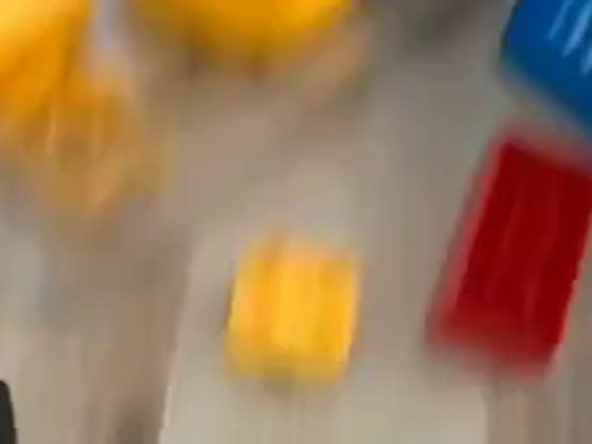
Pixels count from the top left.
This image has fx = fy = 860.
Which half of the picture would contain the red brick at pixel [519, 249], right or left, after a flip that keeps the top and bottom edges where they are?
left
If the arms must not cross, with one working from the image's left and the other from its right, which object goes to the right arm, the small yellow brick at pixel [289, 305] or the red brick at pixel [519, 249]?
the red brick
